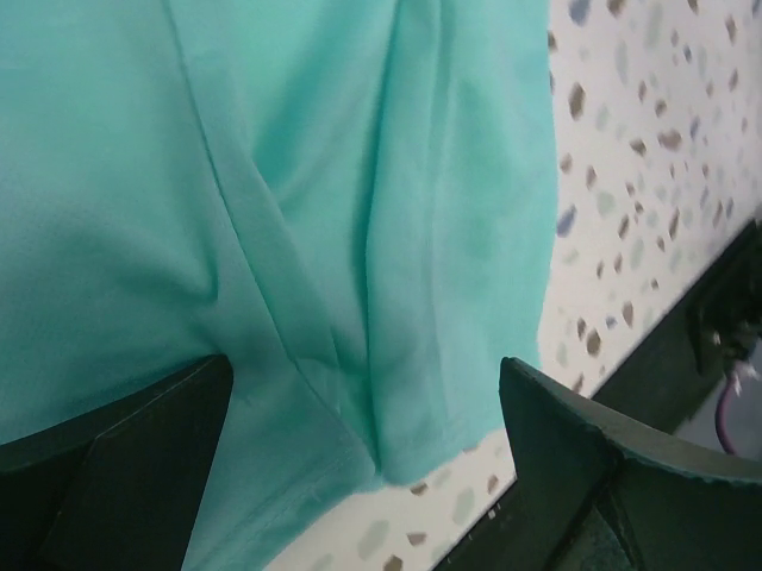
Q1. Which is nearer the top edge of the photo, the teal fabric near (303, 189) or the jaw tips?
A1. The teal fabric near (303, 189).

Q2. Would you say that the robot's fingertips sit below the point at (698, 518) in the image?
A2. No.

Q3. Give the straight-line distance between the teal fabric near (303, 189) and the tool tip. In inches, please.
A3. About 2.4 inches.

